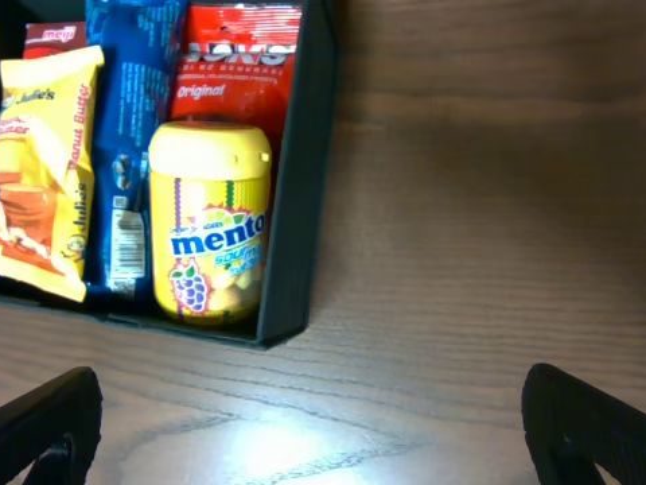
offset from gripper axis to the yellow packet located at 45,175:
0.126 m left; 0.013 m up
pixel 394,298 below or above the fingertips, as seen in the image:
above
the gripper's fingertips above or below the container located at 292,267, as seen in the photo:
below
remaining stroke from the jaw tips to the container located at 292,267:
0.120 m
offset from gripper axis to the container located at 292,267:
0.007 m left; 0.031 m down
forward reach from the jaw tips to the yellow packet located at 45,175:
0.130 m
